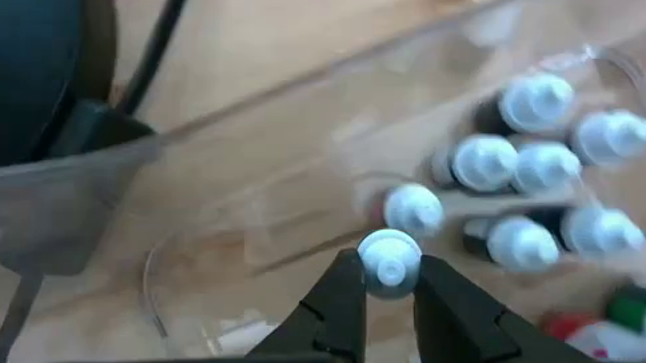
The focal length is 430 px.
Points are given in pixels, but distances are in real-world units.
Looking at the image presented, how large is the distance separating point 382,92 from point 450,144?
37 mm

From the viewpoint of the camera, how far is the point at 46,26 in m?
0.16

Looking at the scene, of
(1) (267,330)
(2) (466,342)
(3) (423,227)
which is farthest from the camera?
(1) (267,330)

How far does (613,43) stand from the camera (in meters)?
0.19

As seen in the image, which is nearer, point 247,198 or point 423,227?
point 423,227

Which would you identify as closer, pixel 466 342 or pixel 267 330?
pixel 466 342

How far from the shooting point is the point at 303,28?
7.28 inches

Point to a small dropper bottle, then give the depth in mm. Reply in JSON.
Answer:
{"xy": [389, 262], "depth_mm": 101}

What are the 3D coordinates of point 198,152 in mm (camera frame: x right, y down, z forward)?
(-50, -12, 180)

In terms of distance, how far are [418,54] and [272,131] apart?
0.234 ft

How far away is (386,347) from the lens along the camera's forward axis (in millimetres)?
179

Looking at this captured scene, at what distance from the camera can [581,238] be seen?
0.462 ft

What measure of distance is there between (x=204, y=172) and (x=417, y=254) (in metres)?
0.11

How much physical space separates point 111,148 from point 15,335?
0.278ft

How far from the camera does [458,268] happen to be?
0.18 m

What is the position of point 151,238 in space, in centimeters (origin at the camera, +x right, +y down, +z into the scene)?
(-6.8, 2.3, 17.8)

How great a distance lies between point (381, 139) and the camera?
0.603ft

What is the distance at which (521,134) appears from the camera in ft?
0.51
